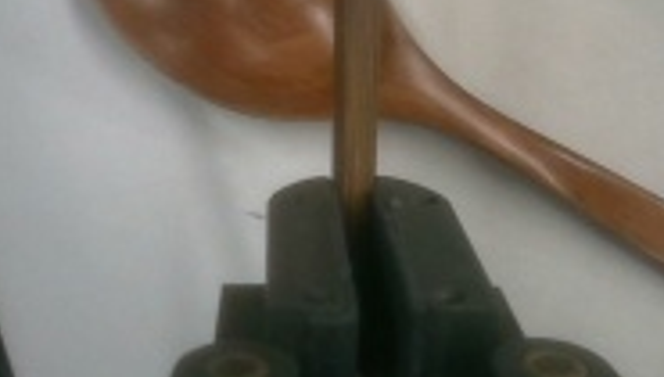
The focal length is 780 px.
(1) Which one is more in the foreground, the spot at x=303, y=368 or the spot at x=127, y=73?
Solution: The spot at x=303, y=368
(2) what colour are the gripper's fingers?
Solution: dark grey or black
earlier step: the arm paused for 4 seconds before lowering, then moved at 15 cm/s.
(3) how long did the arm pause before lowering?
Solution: it paused for 4 seconds.
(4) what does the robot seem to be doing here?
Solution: it seems to be holding a thin wooden stick near a wooden spoon.
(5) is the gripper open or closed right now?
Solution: mostly closed, around something thin
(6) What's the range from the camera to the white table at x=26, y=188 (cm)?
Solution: Approx. 15.3 cm
